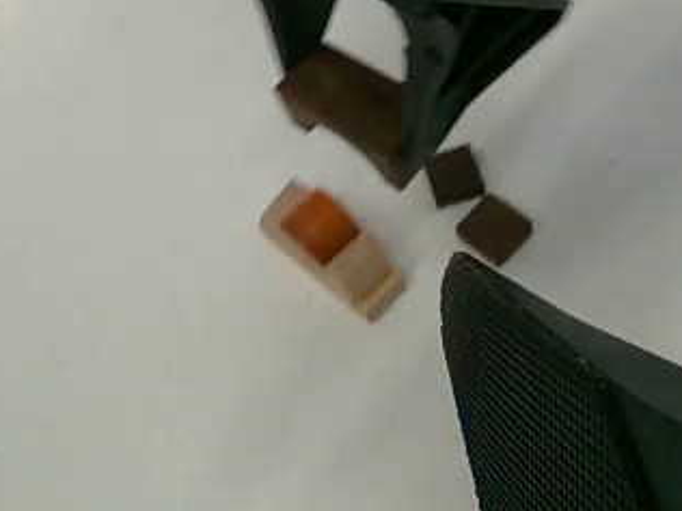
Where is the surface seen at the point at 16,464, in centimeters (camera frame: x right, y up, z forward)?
(-19.2, -12.4, 49.3)

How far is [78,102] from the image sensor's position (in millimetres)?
603

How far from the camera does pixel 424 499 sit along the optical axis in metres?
0.44

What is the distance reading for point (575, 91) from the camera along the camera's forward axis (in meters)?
0.52

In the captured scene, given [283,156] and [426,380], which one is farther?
[283,156]

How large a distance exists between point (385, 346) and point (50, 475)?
0.21 metres

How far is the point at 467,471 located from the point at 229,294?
6.55 inches

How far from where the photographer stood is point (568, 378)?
9.8cm

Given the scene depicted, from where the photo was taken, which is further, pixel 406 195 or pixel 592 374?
pixel 406 195

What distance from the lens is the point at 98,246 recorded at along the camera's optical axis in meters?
0.55

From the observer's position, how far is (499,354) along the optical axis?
121 millimetres

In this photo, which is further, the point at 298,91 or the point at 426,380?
the point at 426,380

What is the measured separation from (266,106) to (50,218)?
0.17 metres

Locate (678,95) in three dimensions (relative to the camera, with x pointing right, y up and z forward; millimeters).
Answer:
(191, 92, 502)

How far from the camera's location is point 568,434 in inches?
3.87

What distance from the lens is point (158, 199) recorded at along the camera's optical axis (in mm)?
550

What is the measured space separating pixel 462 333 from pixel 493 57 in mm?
186

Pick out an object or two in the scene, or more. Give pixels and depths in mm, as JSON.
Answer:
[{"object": "flat dark brown block", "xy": [348, 98], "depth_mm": 333}, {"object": "reddish-brown block", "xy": [316, 221], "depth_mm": 450}]
